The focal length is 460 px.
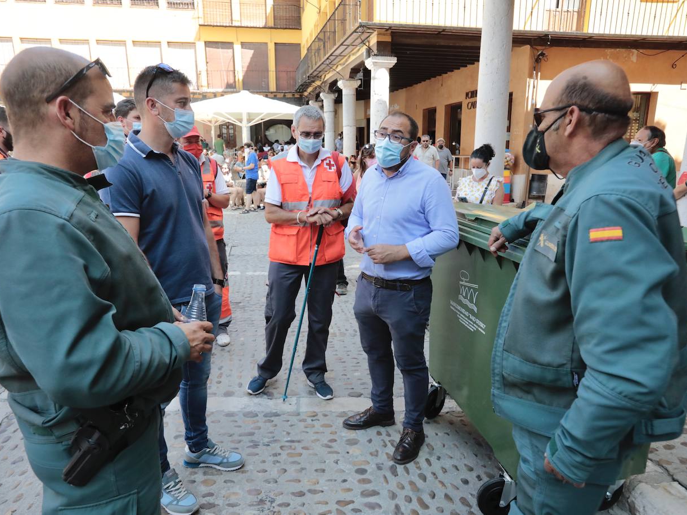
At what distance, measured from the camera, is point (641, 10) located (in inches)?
501

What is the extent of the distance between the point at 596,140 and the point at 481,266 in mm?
1253

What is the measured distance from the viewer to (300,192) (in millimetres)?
3464

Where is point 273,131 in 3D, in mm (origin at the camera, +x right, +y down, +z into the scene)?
(-4888, -8845, 32460)

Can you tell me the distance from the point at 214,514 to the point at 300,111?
2.68 metres

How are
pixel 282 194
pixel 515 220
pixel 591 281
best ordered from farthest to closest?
1. pixel 282 194
2. pixel 515 220
3. pixel 591 281

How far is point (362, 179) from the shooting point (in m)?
3.15

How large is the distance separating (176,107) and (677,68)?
1545 centimetres

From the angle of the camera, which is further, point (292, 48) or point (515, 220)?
point (292, 48)

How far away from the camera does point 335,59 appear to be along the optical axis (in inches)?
658

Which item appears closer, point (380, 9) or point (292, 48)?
point (380, 9)

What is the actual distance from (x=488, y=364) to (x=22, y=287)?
2.20 metres

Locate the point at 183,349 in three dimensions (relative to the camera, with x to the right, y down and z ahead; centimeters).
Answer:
(-48, 28, 139)

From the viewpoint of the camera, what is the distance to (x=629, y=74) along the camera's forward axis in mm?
12655

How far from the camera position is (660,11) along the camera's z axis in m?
12.8

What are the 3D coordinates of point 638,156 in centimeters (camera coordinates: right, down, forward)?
(89, -31, 140)

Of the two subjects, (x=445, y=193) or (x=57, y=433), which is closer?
(x=57, y=433)

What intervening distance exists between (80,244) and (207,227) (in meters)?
1.59

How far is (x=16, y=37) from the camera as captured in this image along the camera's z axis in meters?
27.7

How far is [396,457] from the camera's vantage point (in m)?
2.85

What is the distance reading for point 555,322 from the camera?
1.43 meters

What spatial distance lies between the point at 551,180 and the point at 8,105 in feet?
43.0

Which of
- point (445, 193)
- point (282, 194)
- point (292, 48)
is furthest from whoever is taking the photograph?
point (292, 48)
